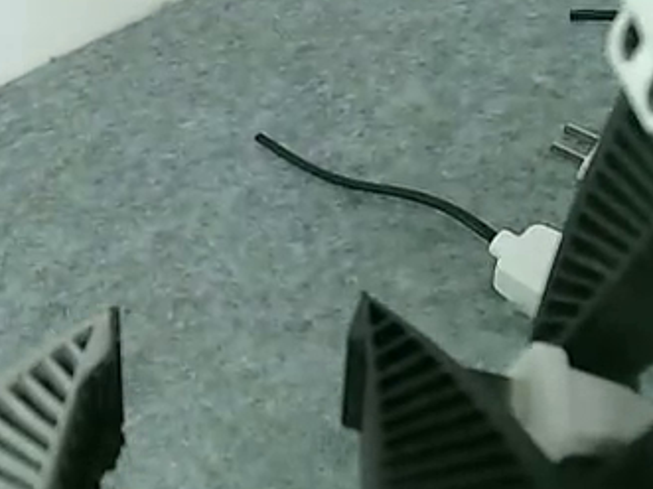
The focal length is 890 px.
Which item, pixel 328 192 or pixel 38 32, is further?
pixel 38 32

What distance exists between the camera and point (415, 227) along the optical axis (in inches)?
15.30

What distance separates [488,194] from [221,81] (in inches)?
6.23

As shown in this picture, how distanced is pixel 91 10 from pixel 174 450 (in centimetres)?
28.3

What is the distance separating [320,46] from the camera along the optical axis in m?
0.48

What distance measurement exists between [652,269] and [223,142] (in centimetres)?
33.0

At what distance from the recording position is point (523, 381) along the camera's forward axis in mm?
137

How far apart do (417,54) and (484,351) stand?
185mm

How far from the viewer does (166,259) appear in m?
0.39

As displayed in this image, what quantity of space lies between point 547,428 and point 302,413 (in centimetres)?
21.1

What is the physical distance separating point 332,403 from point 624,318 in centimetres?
21.2

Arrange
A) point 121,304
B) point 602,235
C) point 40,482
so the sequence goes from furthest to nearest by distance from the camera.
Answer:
point 121,304 > point 602,235 > point 40,482

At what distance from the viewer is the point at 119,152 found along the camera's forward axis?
0.44 metres

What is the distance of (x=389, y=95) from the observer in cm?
44.7

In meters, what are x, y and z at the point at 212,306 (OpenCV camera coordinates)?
(-0.048, 0.026, 0.372)

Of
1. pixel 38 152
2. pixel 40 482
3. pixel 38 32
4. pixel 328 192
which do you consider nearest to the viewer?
pixel 40 482

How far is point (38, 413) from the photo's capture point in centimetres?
9.8

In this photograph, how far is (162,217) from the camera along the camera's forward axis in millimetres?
408

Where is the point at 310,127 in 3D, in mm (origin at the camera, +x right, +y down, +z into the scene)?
(-8, -58, 439)

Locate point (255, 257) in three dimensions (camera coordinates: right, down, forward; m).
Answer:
(-0.031, 0.006, 0.387)

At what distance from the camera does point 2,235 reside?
1.350ft

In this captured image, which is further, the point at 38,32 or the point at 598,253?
the point at 38,32
